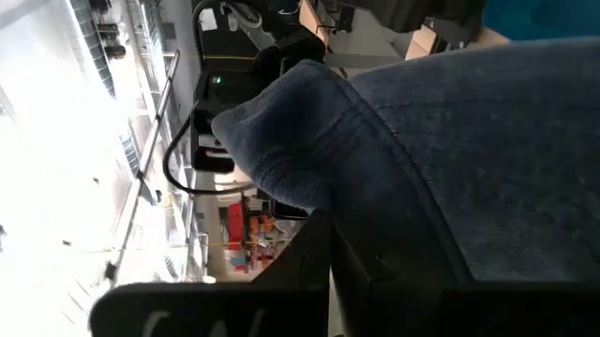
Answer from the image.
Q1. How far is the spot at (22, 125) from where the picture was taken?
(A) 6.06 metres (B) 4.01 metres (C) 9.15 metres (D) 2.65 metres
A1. (D) 2.65 metres

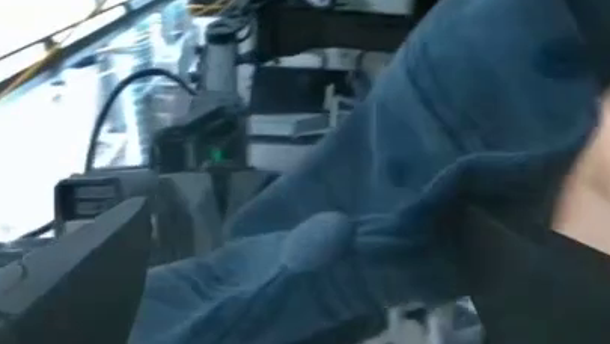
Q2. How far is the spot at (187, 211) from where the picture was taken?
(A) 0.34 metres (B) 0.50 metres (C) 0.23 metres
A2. (C) 0.23 metres

